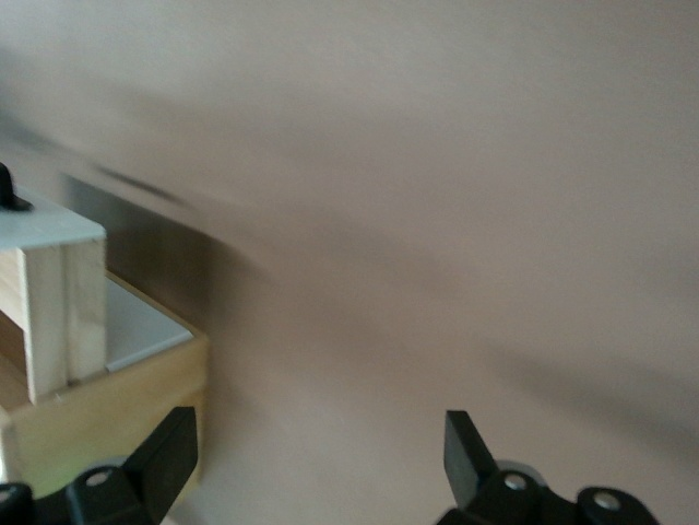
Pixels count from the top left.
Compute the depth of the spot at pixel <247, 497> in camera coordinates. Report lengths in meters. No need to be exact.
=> About 0.53 meters from the camera.
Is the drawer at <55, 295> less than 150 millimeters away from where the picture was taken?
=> No.
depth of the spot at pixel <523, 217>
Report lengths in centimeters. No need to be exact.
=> I'd say 28 centimeters.
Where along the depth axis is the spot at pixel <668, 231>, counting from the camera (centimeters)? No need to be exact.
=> Looks like 24 centimeters.
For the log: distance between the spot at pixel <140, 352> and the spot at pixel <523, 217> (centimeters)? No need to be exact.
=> My estimate is 40 centimeters.
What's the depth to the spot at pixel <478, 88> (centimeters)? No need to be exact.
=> Looks like 28 centimeters.
